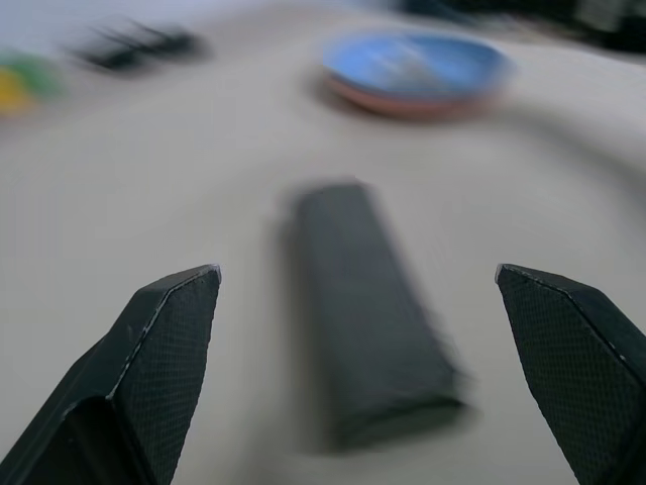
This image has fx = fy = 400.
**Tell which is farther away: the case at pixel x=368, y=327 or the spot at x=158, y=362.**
the case at pixel x=368, y=327

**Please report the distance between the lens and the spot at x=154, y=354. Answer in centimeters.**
roughly 6.7 cm

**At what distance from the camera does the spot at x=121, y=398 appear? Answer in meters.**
roughly 0.058 m

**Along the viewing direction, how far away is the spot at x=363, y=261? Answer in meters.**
roughly 0.199 m

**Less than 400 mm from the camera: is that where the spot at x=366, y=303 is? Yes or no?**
yes

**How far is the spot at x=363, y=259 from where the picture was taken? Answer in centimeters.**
roughly 20.0 cm

